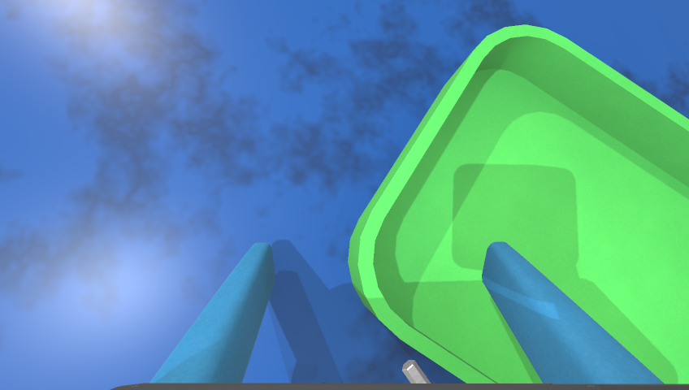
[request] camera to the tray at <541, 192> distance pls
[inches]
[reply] 4.9 inches or so.
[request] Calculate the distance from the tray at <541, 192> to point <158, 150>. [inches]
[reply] About 5.8 inches.
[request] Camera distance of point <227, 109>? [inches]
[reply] 4.7 inches.
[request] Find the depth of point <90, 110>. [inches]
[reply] Its depth is about 4.5 inches.
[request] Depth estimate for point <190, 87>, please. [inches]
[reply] Point <190, 87> sits about 4.7 inches away.
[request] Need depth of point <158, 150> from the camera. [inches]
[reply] The camera is 4.5 inches from point <158, 150>.
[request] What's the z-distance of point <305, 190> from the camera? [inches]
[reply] 4.6 inches from the camera.
